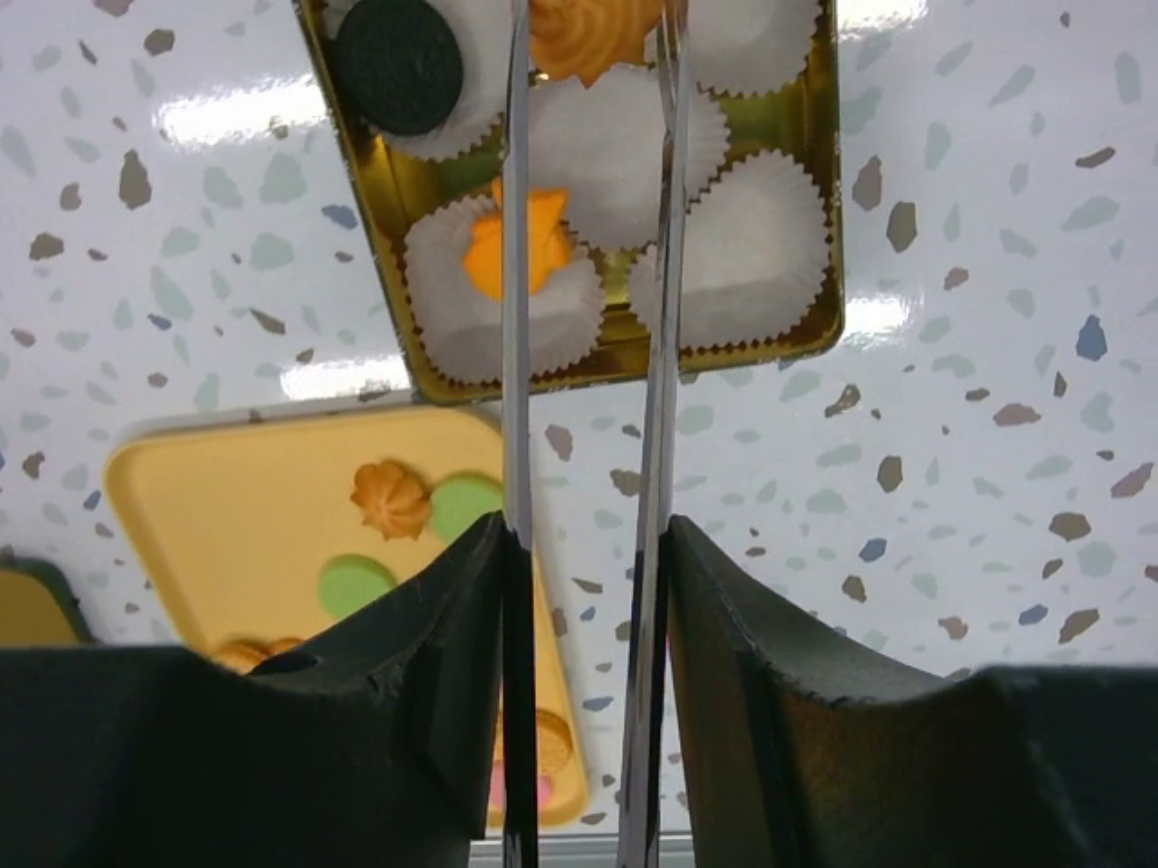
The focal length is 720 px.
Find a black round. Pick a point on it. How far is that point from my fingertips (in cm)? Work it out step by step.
Where the fingertips would meet: pixel (586, 530), depth ≈ 14.9 cm
Black round: pixel (395, 49), depth ≈ 24.6 cm
Ahead = object depth - fingertip depth = 24.6 - 14.9 = 9.7 cm
Right of the fingertips ≈ -6.8 cm
Down from the fingertips ≈ -15.6 cm
Distance = √(ahead² + right² + down²) = √(9.7² + (-6.8)² + (-15.6)²) = 19.6 cm
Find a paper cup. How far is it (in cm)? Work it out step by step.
Pixel: (753, 234)
Opposite edges: (754, 156), (754, 340)
Size in pixels = 340 - 156 = 184 px
Real size ≈ 6.9 cm
Distance = focal length × real size / size in pixels = 720 × 6.9 / 184 = 27.0 cm
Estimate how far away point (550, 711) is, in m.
0.43
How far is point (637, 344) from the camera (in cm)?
29.0
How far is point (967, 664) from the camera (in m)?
0.40
